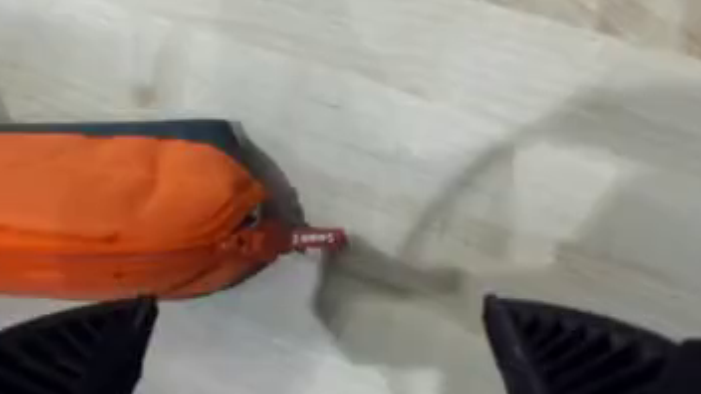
Measured from the camera, the spot at (467, 201) is 33.2 centimetres away.
The range from the camera to the spot at (359, 389) is 35.1 centimetres.
The spot at (467, 201) lies at a distance from the spot at (359, 389) of about 10.5 centimetres.
Straight-line distance, the spot at (592, 98) to the spot at (48, 34): 26.8 centimetres.
